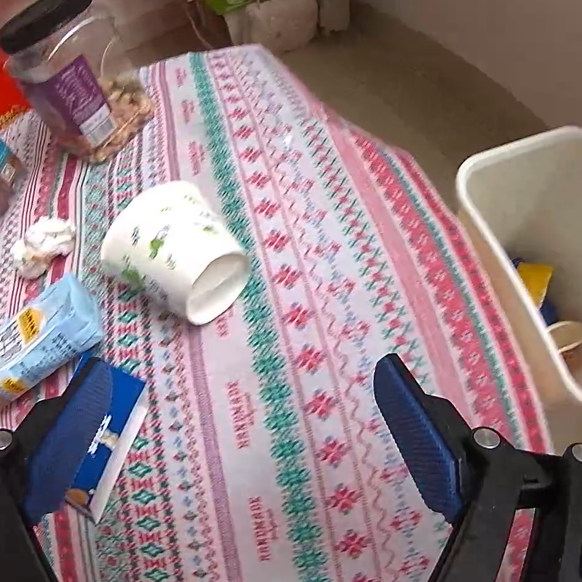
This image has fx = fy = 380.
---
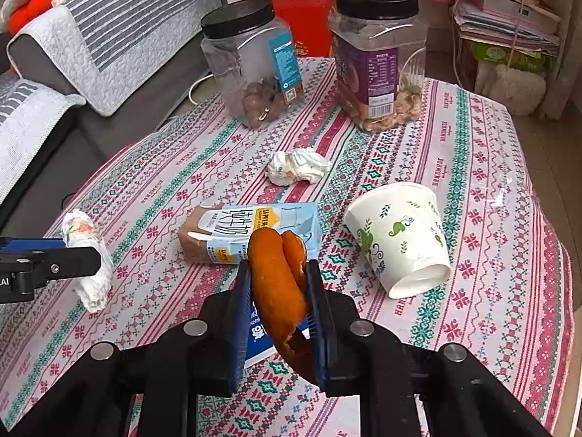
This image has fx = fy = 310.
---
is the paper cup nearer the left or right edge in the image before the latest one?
Left

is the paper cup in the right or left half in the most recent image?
Right

